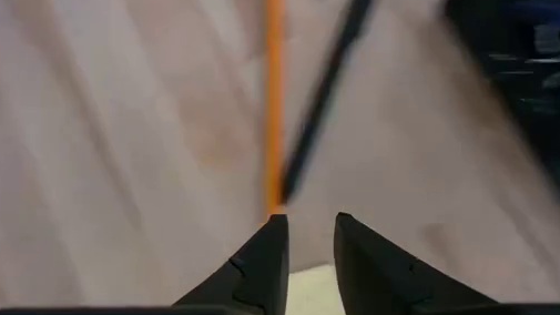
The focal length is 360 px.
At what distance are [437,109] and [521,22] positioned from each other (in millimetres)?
58

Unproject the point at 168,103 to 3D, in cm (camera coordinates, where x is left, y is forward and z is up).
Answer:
(6.5, 21.2, 3.1)

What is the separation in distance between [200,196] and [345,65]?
109mm

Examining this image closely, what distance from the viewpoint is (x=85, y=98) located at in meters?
0.219

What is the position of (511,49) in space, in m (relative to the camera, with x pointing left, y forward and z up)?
(-0.118, 0.184, 0.055)

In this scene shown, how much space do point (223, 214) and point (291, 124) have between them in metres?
0.062

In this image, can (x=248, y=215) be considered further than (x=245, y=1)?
No

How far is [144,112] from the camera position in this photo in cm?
21.3

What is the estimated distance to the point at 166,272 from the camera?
192 mm

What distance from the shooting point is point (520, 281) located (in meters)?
0.172

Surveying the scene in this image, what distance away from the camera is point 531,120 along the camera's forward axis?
0.180m

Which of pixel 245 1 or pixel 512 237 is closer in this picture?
pixel 512 237

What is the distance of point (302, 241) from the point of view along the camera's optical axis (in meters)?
0.188

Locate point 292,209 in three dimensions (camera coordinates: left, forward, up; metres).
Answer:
(-0.006, 0.192, -0.028)

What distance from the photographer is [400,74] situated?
0.200 meters

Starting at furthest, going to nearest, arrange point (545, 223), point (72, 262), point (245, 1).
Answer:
point (245, 1) → point (72, 262) → point (545, 223)

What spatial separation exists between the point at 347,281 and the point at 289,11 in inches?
6.77

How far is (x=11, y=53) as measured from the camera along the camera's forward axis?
0.232m

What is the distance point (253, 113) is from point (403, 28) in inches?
3.83

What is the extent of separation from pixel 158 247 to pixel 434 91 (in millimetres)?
173

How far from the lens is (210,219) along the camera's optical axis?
0.196 meters

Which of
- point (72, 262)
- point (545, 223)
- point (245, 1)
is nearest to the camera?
point (545, 223)

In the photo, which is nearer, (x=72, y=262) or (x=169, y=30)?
(x=72, y=262)
